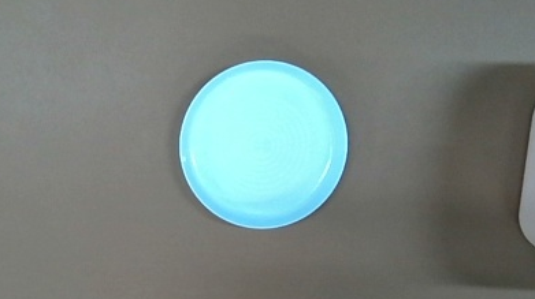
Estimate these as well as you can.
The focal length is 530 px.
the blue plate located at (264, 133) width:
0.185 m
